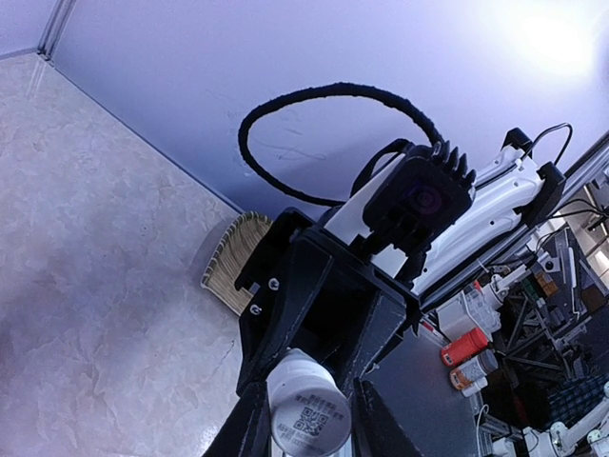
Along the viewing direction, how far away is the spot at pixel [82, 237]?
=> 33.0 centimetres
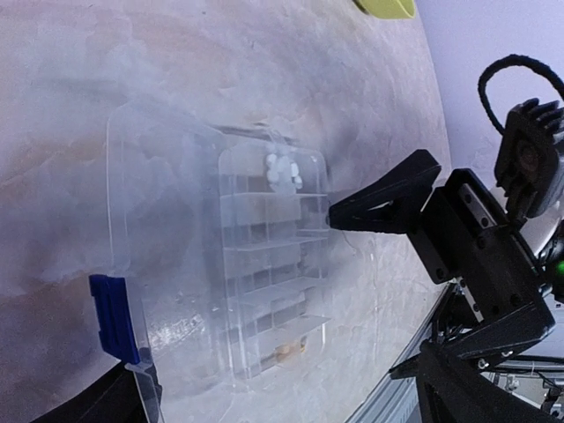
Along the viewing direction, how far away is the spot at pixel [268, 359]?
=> 16.7 centimetres
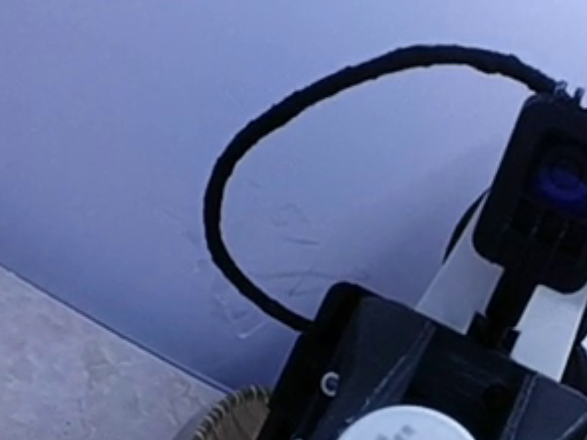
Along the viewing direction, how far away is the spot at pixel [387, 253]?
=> 70.6 centimetres
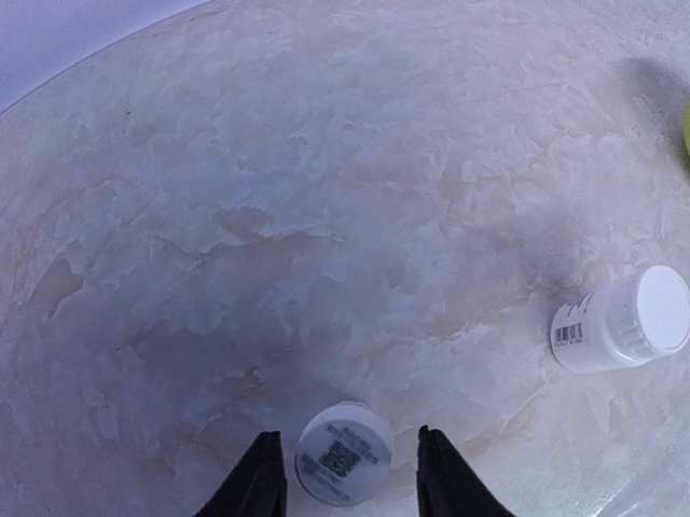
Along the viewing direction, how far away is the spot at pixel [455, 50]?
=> 20.3 centimetres
